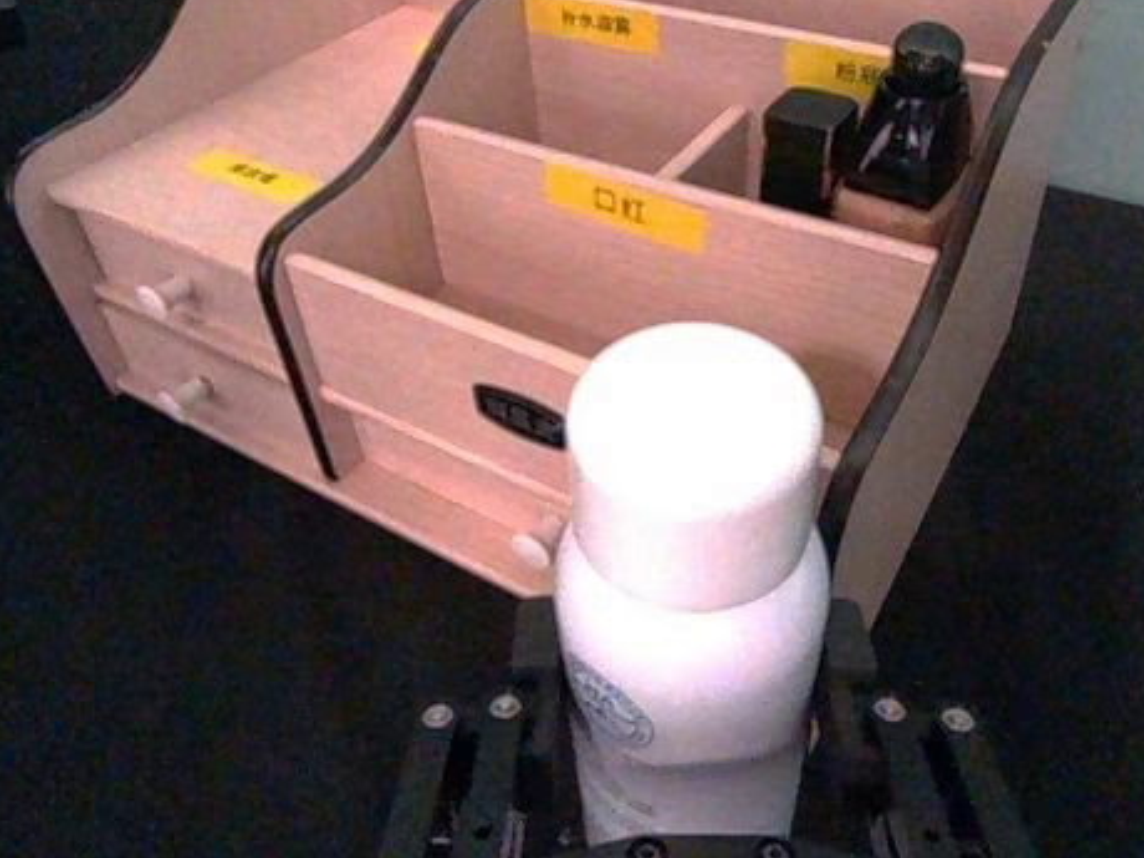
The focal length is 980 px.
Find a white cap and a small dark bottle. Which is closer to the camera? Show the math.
White cap: at (692, 421), depth ≈ 12.6 cm
Small dark bottle: at (904, 155), depth ≈ 23.6 cm
Compare the depths: 12.6 < 23.6
Closer: white cap
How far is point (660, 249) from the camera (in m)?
0.266
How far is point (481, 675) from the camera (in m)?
0.263
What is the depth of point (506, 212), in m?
0.291
